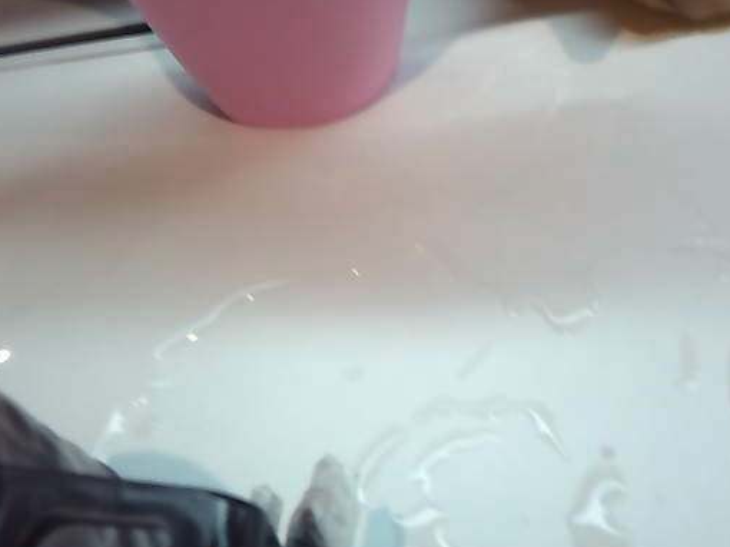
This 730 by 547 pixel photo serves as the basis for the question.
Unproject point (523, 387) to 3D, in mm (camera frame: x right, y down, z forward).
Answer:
(40, 29, 168)

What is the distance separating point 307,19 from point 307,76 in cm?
2.4

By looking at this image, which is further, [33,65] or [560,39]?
[33,65]

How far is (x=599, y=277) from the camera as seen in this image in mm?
186

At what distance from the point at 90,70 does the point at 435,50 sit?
0.183 m

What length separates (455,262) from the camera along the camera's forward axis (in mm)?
201

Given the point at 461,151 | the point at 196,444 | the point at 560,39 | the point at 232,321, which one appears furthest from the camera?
the point at 560,39

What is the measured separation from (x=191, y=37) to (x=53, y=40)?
0.190 metres

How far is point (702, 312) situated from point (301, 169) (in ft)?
0.469

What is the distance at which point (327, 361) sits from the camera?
18.5cm

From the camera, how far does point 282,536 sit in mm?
154

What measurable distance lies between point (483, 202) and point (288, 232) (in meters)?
0.067

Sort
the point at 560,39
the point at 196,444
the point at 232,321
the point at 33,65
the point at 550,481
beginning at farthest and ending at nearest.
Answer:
the point at 33,65, the point at 560,39, the point at 232,321, the point at 196,444, the point at 550,481

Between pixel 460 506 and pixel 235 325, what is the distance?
0.088 meters

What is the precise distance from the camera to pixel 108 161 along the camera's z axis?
0.278 meters

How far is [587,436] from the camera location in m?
0.157

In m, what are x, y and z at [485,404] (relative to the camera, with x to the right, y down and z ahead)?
(0.031, 0.033, 0.167)

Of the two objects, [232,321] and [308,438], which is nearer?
[308,438]

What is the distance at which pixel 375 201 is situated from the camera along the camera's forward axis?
8.93 inches

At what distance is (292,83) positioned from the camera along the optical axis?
24.3cm

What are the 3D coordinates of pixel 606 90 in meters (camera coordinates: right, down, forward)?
(0.088, -0.067, 0.241)

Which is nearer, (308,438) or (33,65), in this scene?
(308,438)

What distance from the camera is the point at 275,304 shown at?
0.670 ft
